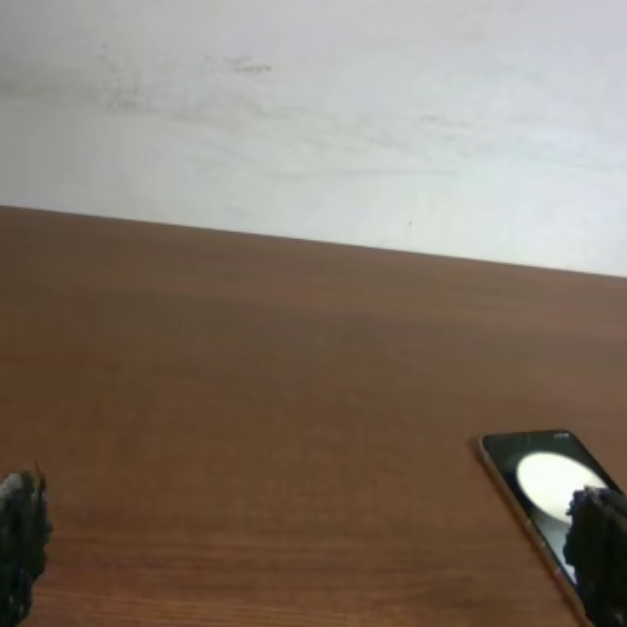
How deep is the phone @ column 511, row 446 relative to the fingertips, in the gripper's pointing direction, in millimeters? 224 mm
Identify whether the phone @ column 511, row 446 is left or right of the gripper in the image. Right
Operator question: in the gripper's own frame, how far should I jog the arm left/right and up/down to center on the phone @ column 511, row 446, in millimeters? 126 mm right, 168 mm down
